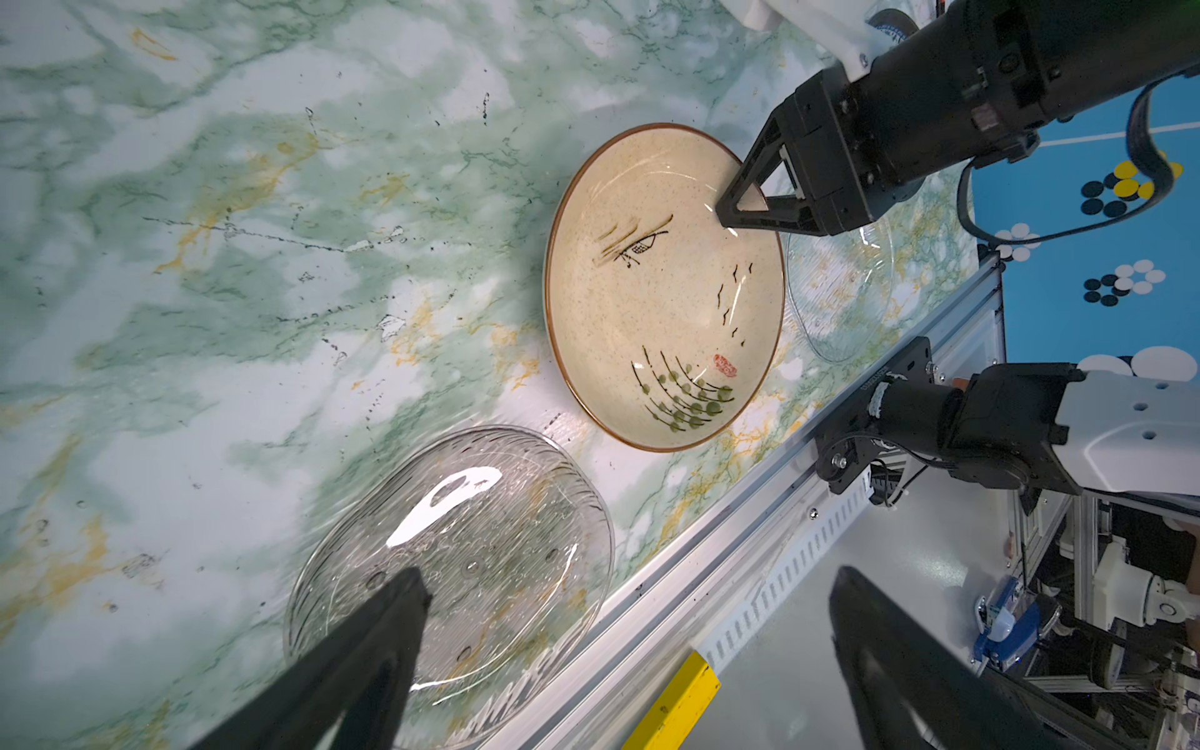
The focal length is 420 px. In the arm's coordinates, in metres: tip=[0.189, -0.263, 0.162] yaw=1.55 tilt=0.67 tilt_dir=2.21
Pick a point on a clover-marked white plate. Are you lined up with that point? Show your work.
Clover-marked white plate: at (664, 287)
Where the gripper would land, going straight down: (470, 435)
Error right in the image: about 0.121 m
Error up in the image: about 0.075 m
Image right, in the arm's axes = (cos(yaw), sin(yaw)) = (cos(1.55), sin(1.55)) = (0.021, 1.000)
Image up, in the arm's axes = (-sin(yaw), cos(yaw)) = (-1.000, 0.021)
Move = error right * image right + error up * image up = 0.121 * (0.021, 1.000) + 0.075 * (-1.000, 0.021) = (-0.072, 0.123) m
Goal = tip + move = (0.189, -0.263) + (-0.072, 0.123) = (0.117, -0.140) m
Distance to move = sqrt((-0.072)^2 + 0.123^2) = 0.143 m
Lined up (within 0.02 m)? 0.143 >= 0.02, so no
